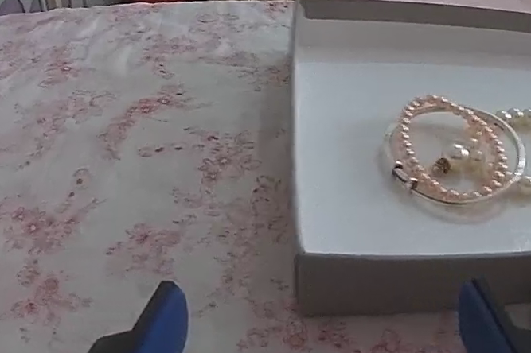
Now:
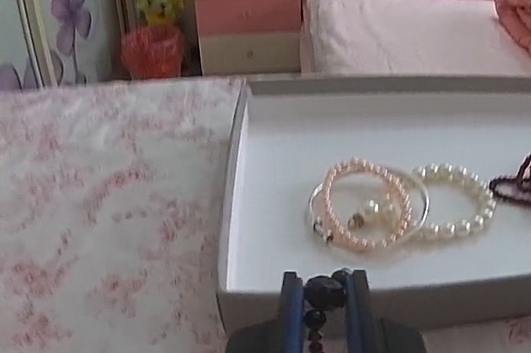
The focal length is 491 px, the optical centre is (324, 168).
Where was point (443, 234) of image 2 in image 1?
out of view
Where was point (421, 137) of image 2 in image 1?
[495, 77]
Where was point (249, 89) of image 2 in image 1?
[302, 9]
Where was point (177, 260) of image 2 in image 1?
[224, 207]
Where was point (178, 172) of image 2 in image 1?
[218, 100]
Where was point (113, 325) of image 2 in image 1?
[144, 291]
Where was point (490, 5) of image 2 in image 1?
out of view
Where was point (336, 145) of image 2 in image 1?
[403, 78]
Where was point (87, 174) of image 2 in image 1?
[106, 101]
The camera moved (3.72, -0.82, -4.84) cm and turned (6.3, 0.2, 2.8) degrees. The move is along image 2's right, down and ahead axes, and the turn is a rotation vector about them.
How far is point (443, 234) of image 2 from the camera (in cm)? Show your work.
Match in image 1: out of view, so can't triangulate
Depth by eye ≈ 26.5 cm
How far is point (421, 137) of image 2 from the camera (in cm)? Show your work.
Match in image 1: (495, 77)
Lens distortion: too large to triangulate
Depth by eye ≈ 35.9 cm
